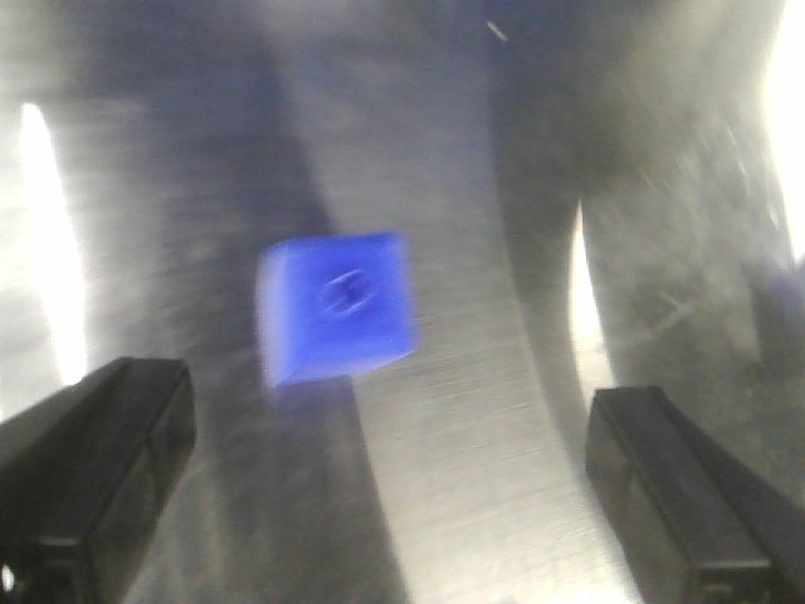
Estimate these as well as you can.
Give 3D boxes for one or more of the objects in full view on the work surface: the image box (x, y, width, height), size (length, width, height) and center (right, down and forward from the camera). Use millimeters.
1. blue cube: [258, 233, 157, 153], [48, 45, 66], [-30, 7, 232] mm

